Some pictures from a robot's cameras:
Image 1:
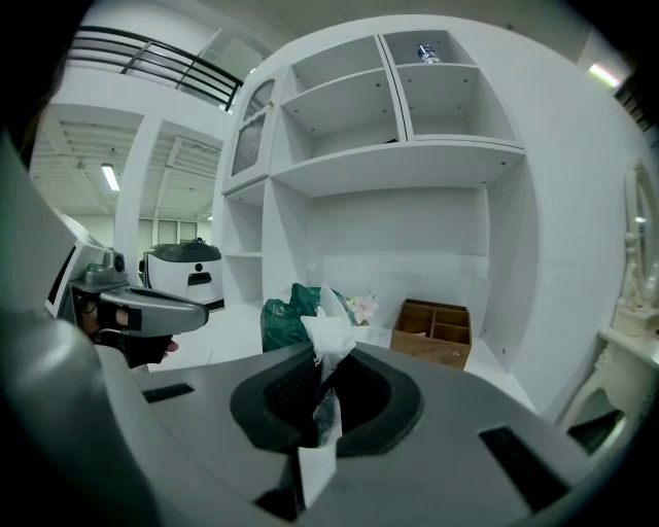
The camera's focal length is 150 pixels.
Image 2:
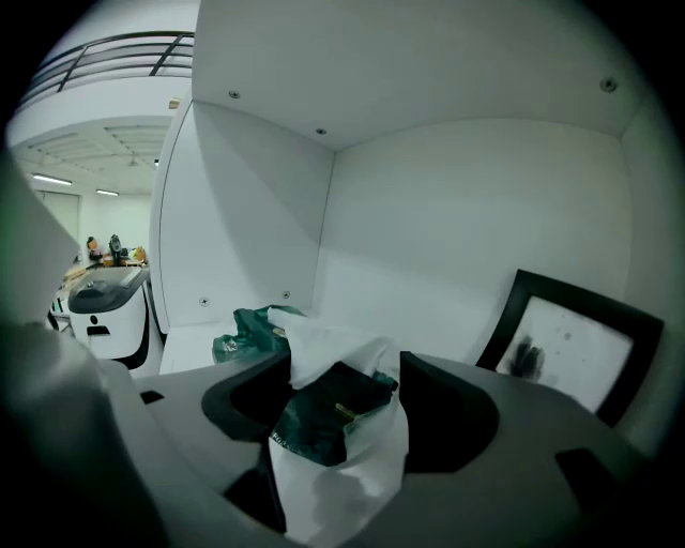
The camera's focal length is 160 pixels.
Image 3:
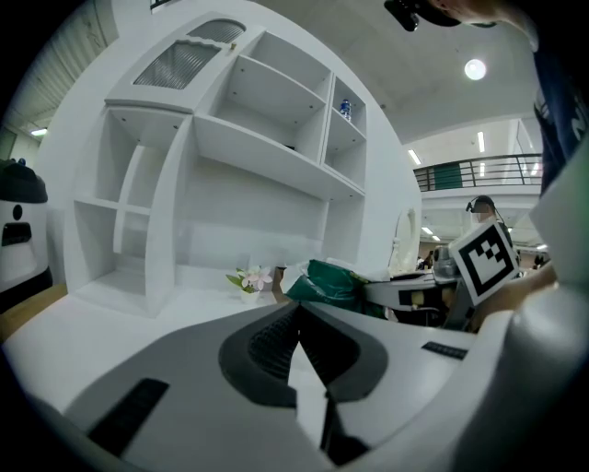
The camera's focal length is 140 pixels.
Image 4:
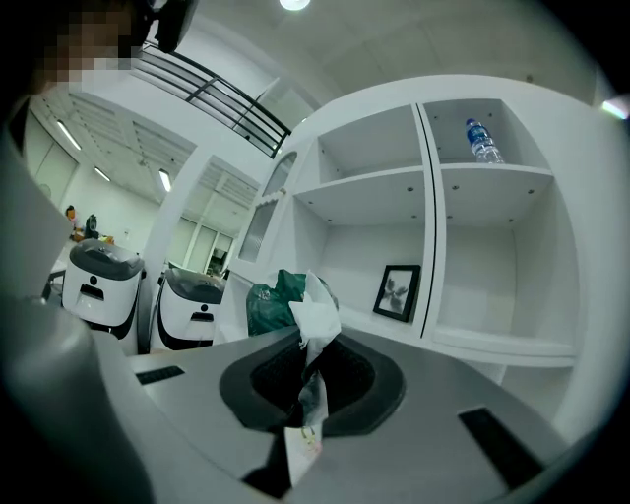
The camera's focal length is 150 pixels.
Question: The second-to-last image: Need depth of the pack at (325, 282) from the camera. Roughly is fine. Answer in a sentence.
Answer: The distance between the lens and the pack at (325, 282) is 0.2m.

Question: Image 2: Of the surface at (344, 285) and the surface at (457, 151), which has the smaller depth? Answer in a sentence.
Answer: The surface at (344, 285) and the surface at (457, 151) differ in depth, and the closer of them is the surface at (457, 151).

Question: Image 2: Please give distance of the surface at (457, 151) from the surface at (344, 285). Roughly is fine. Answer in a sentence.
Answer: The real-world distance between the surface at (457, 151) and the surface at (344, 285) is approximately 0.2m.

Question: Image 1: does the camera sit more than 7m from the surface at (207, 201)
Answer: no

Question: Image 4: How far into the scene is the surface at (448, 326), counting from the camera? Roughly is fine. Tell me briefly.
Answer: The surface at (448, 326) is at a depth of 0.3m.

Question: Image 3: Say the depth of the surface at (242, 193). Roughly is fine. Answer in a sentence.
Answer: The estimated depth of the surface at (242, 193) from the camera is 0.6m.

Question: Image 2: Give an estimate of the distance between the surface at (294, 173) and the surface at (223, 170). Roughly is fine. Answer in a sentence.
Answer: The estimated distance from the surface at (223, 170) to the surface at (294, 173) is 0.1m.

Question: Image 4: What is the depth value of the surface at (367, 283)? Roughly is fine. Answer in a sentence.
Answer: Relative to the camera, the surface at (367, 283) sits at a depth of 0.5m.

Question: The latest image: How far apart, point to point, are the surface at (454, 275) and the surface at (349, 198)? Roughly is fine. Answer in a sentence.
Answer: Measured point to point, the surface at (454, 275) and the surface at (349, 198) are 0.4m apart.

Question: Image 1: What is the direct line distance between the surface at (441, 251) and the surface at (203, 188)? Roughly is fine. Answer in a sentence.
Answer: In the real scene, the surface at (441, 251) and the surface at (203, 188) are separated by 4.1m, point to point.

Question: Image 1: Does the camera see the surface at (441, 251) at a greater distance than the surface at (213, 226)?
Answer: no

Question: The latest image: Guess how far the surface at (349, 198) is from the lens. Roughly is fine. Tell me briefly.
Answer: The depth of the surface at (349, 198) is 0.4m.

